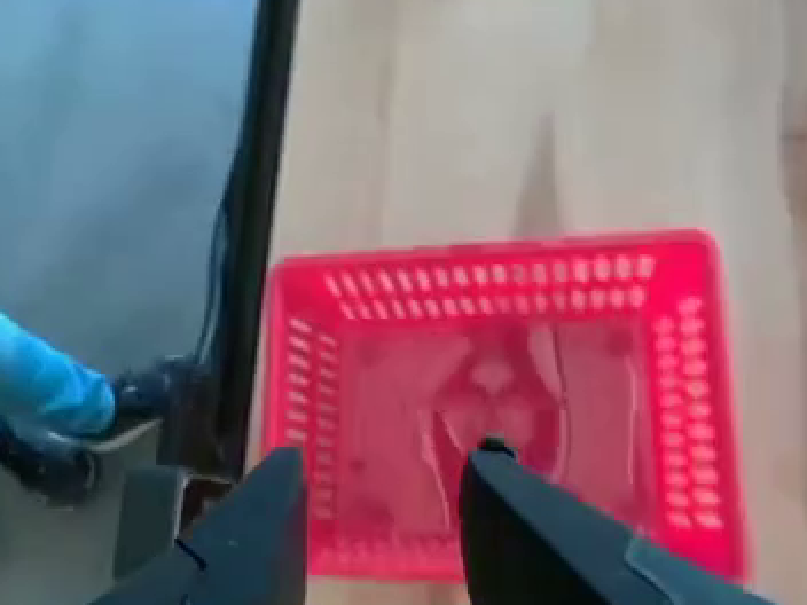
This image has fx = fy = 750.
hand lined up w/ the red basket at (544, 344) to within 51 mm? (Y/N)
N.

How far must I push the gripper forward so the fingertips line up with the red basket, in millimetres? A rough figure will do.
Close to 185 mm.

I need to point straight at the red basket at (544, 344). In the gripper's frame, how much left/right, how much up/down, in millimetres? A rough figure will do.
Go 81 mm to the right and 48 mm down.

